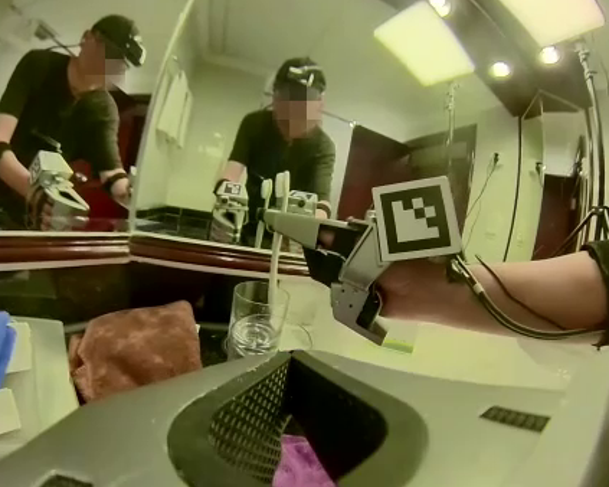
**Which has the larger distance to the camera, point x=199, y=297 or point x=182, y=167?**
I'd go with point x=182, y=167.

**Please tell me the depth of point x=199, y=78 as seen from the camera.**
Its depth is about 1.35 meters.

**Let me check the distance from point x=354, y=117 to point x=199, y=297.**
Roughly 2.18 meters.

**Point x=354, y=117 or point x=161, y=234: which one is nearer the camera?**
Going with point x=161, y=234.

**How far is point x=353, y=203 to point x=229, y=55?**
I'd say 1.68 meters.

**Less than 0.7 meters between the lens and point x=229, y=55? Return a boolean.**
False

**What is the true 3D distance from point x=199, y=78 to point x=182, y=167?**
Around 0.74 meters.

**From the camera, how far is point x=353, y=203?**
Looks like 1.99 meters.

